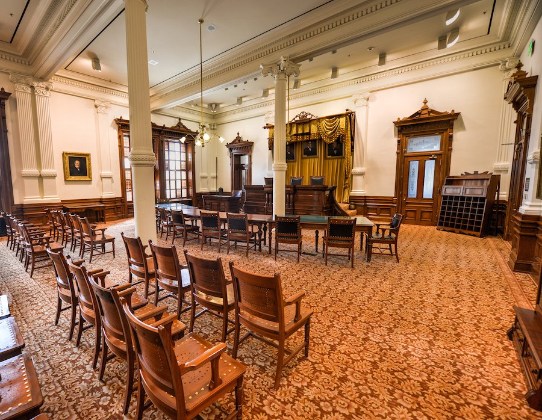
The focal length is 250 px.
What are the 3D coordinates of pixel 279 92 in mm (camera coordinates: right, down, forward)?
(209, -2808, 5953)

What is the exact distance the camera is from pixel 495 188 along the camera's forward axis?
634 centimetres

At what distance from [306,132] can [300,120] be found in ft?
1.79

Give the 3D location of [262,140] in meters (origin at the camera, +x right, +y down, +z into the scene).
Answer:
(-0.41, -3.23, 11.54)

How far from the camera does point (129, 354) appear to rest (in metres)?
1.50

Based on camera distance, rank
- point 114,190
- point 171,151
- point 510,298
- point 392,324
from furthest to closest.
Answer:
point 171,151 → point 114,190 → point 510,298 → point 392,324

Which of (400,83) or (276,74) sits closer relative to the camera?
(276,74)

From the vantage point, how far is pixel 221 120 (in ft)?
42.4

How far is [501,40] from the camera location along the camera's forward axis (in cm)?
631

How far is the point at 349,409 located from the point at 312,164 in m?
9.11

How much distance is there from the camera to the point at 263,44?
6.05 metres

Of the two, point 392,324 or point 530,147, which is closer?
point 392,324

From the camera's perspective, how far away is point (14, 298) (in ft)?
10.5

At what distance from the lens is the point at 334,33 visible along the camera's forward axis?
4977 millimetres

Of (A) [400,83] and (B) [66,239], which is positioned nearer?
(B) [66,239]

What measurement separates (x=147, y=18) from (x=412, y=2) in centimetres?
520

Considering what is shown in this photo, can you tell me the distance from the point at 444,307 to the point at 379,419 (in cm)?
196

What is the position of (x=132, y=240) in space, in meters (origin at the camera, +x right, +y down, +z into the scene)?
(-1.67, 0.37, 3.00)

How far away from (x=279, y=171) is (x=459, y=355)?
4.82 m

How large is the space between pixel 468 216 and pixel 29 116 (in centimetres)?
1273

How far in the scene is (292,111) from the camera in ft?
34.3

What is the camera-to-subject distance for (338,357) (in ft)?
6.89

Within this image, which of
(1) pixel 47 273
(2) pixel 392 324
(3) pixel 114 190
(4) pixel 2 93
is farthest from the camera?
(3) pixel 114 190
